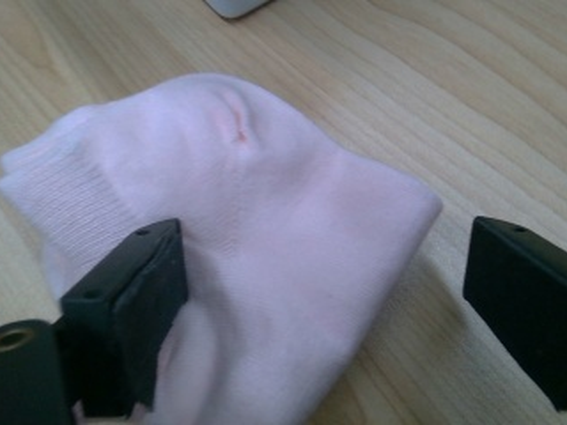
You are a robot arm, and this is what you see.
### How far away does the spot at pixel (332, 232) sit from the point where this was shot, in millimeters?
91

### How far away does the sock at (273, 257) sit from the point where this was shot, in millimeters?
91

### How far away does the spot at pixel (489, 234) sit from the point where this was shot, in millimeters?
80

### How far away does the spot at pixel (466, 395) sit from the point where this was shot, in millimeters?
98

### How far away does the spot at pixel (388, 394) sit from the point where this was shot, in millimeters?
99

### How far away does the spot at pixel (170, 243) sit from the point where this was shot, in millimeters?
81

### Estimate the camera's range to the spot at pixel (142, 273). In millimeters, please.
69

